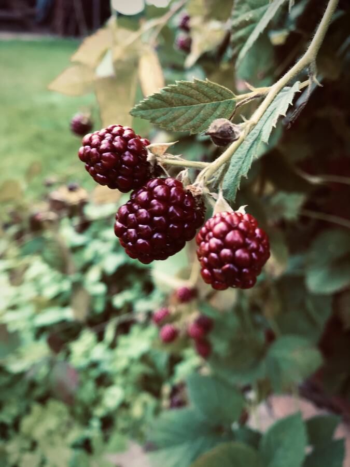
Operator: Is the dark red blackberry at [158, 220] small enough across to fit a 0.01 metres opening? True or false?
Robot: false
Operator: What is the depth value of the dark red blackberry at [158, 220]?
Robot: I'd say 15.6 centimetres.
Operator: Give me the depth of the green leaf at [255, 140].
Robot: The depth is 15.2 centimetres.
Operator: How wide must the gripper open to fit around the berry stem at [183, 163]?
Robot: roughly 0.2 centimetres
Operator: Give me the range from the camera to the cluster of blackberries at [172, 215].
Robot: That's 15.5 centimetres.
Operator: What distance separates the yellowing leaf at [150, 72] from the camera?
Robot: Looks like 26.8 centimetres.
